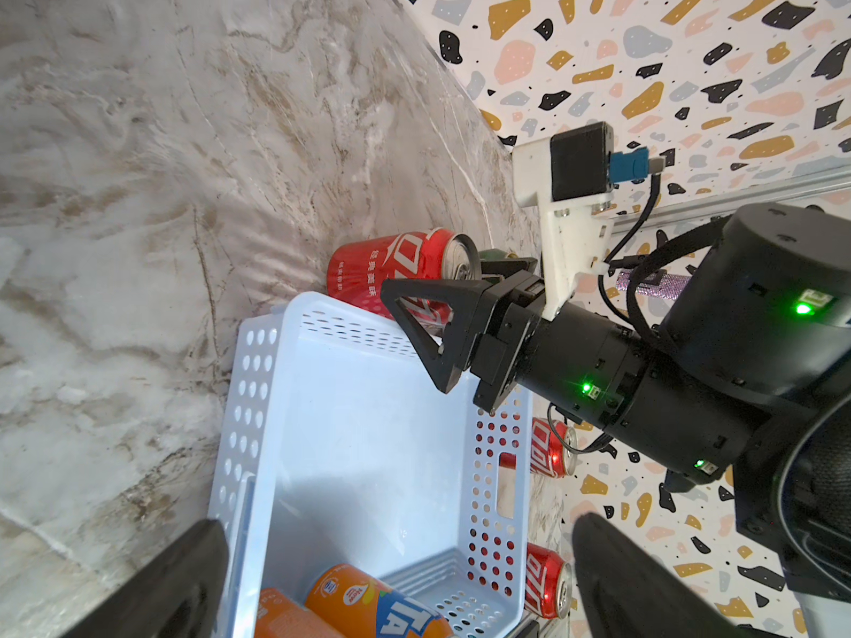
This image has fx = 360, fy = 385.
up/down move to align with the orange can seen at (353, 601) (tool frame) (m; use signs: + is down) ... 0.183
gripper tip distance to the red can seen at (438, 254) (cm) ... 16.9
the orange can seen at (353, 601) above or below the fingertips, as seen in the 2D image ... below
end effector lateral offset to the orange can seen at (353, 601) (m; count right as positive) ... -0.031
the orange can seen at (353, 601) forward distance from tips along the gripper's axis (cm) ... 8.2
